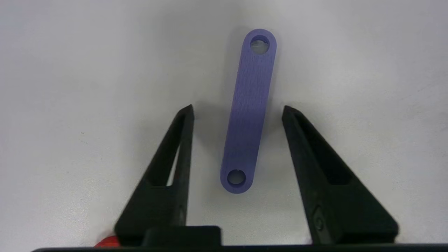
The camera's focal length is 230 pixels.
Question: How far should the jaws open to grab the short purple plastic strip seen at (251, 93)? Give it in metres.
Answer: About 0.018 m.

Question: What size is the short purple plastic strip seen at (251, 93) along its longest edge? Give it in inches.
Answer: About 3.4 in.

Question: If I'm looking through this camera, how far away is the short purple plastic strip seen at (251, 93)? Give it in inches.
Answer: About 4.7 in.

